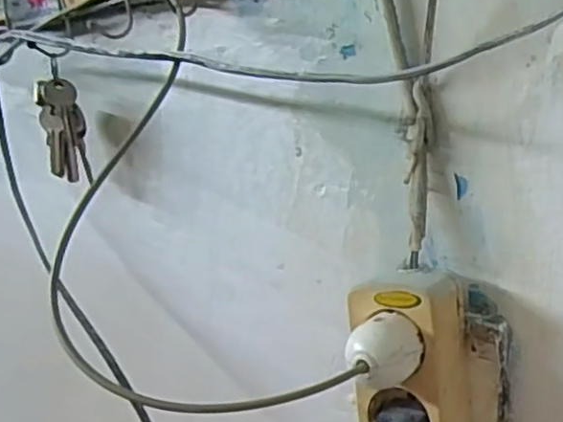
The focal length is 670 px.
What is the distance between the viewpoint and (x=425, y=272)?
0.372 metres

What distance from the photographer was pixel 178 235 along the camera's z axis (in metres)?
0.548

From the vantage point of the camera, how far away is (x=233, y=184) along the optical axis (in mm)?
492

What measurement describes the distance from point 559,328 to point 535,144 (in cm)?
10.4

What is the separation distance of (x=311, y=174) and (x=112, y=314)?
24.9 cm

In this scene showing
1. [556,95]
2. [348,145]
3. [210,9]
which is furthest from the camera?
[210,9]

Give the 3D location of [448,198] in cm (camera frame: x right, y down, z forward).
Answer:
(9.9, -0.8, 39.0)

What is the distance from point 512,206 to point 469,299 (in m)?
0.063

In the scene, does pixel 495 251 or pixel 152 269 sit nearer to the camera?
pixel 495 251

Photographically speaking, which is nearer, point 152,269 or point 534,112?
point 534,112

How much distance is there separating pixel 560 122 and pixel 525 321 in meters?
0.115

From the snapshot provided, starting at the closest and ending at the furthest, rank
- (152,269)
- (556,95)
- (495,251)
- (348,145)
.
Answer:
1. (556,95)
2. (495,251)
3. (348,145)
4. (152,269)

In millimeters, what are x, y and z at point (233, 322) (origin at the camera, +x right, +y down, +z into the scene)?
(-35, 86, 523)

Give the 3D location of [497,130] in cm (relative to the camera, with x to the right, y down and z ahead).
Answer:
(12.1, -4.5, 36.3)

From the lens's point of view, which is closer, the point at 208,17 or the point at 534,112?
the point at 534,112

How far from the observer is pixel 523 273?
0.366 meters

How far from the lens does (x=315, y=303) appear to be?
0.463 m

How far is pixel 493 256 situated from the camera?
377 millimetres

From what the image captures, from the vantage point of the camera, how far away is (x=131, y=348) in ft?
1.954

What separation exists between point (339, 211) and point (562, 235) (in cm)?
14.7

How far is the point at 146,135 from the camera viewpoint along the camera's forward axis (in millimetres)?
538

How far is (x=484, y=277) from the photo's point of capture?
0.383 metres

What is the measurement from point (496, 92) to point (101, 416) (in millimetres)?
505
